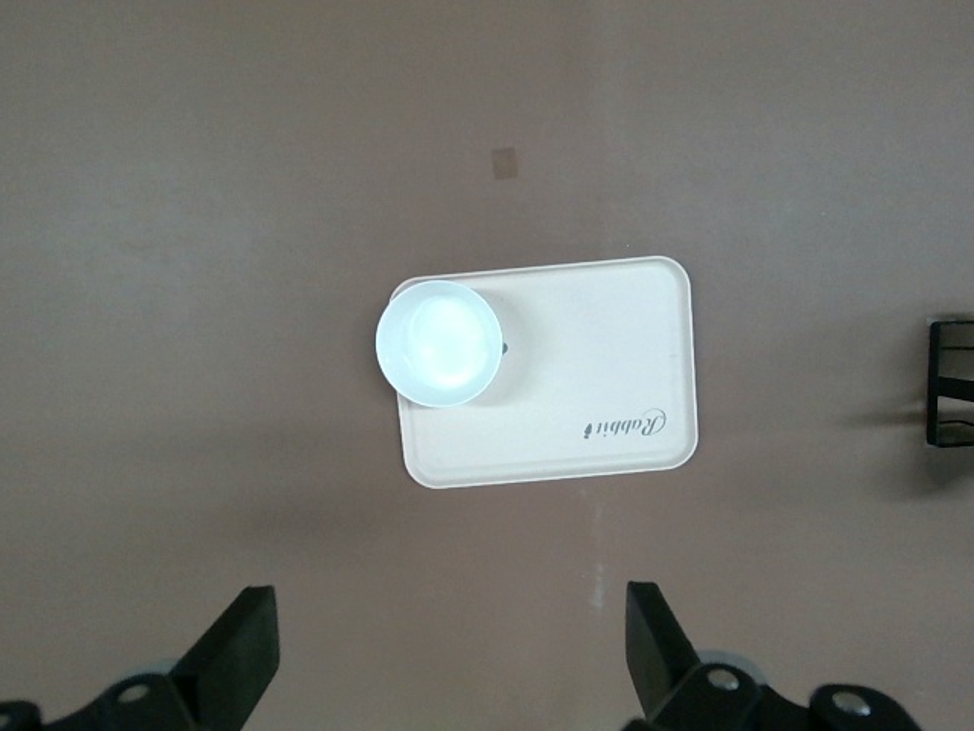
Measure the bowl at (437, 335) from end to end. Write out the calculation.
True span ≈ 12.2 cm
Endpoints: (439, 280), (439, 407)
Span in pixels = 407 - 280 = 127 px
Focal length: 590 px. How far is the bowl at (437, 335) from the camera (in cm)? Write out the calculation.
Distance = focal length * true span / span in pixels = 590 * 12.2 / 127 = 56.7 cm
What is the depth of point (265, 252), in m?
0.600
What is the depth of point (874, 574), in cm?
62.8
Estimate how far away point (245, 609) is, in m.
0.135
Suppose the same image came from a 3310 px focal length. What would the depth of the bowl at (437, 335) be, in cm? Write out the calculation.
Distance = focal length * true span / span in pixels = 3310 * 12.2 / 127 = 318.0 cm
